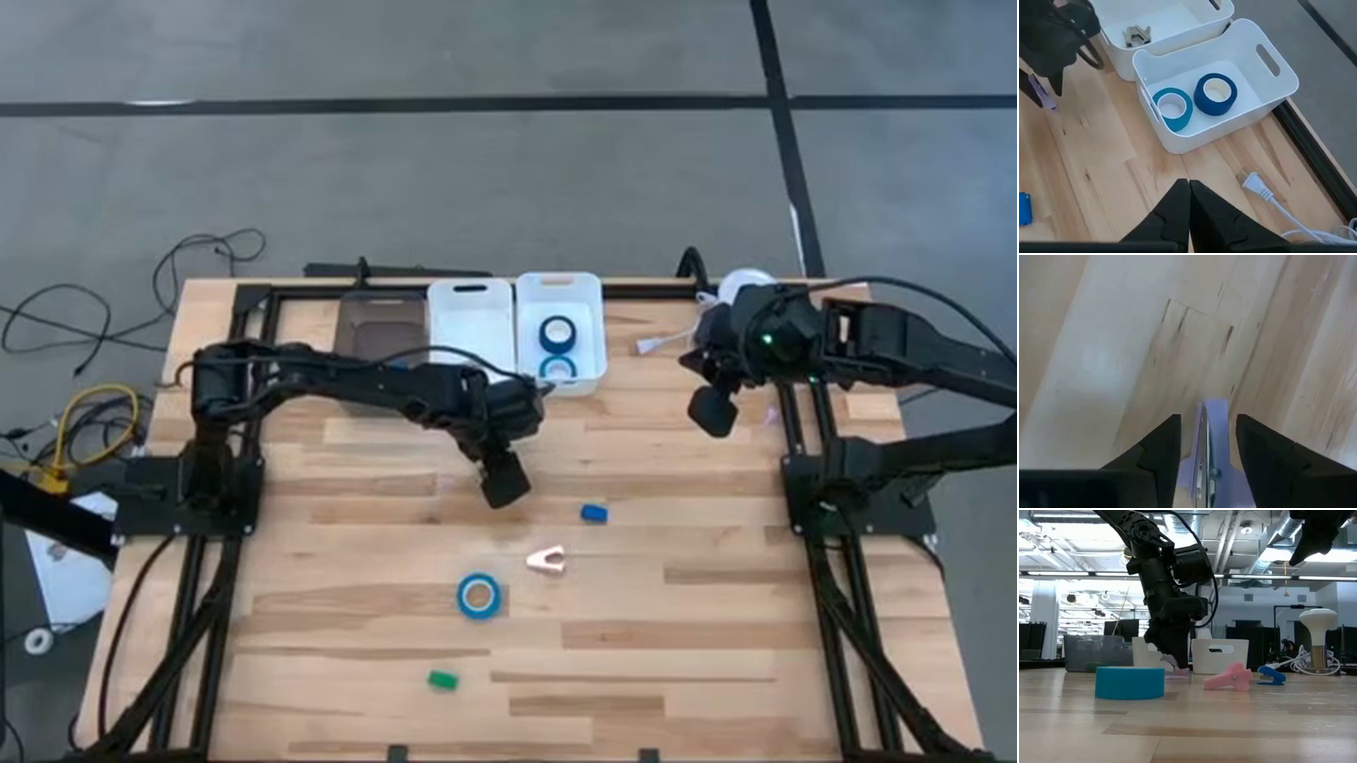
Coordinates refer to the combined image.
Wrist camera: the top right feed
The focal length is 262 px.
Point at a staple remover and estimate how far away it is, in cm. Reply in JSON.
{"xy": [1138, 34], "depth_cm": 42.2}
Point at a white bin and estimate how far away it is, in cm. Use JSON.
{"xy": [1270, 62], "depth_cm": 39.7}
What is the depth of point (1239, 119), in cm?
33.3
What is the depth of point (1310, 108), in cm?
144.1
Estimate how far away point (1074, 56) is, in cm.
28.1
